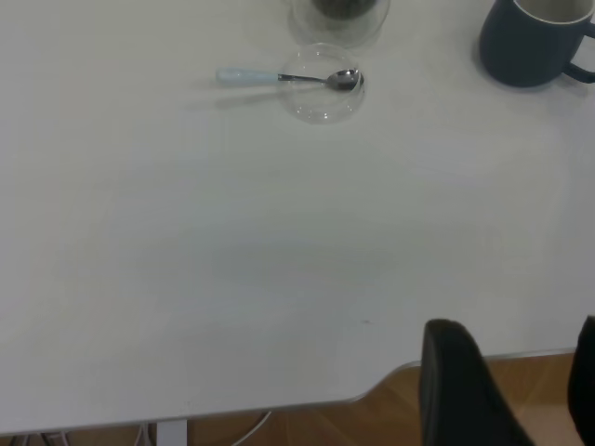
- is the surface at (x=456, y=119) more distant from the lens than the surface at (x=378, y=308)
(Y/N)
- Y.
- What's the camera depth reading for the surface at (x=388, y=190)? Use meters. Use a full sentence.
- The surface at (x=388, y=190) lies at roughly 0.533 metres from the camera.
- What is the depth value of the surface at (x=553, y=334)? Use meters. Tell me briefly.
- The camera depth at the surface at (x=553, y=334) is 0.481 metres.
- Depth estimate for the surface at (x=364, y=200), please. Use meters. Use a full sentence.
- From the viewpoint of this photo, the surface at (x=364, y=200) is 0.528 metres away.
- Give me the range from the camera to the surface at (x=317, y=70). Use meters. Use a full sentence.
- The camera is separated from the surface at (x=317, y=70) by 0.586 metres.
